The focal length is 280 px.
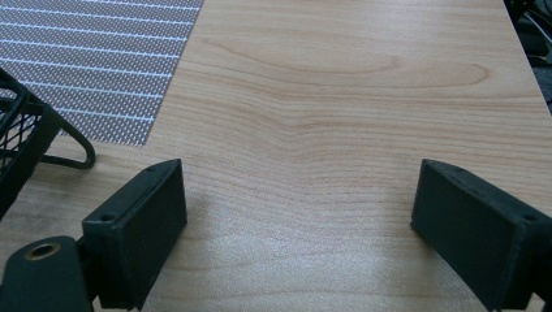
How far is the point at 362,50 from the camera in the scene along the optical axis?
14.4 centimetres

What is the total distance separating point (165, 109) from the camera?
126 mm

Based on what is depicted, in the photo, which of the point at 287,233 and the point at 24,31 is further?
the point at 24,31

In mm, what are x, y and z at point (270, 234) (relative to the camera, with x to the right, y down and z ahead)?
(-2, 28, 100)

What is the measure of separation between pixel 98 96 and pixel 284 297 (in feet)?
0.39

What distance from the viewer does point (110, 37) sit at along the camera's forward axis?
14.8 centimetres

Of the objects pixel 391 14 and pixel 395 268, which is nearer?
pixel 395 268

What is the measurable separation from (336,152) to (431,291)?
0.190 ft

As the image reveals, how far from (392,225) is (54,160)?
4.86 inches

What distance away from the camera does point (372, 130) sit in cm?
12.1

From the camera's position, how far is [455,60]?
0.14 metres

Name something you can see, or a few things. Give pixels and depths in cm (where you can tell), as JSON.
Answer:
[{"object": "black wire basket", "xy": [20, 137]}, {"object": "wooden table", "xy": [358, 98], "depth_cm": 12.9}]

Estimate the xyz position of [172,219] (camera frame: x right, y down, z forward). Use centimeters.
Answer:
(-3.0, 1.8, 8.2)

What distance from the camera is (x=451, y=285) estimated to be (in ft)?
0.30

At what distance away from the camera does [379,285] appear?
0.303 feet

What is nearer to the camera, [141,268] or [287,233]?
[141,268]

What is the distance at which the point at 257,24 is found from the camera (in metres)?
0.15

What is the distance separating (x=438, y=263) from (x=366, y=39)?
11.1 cm
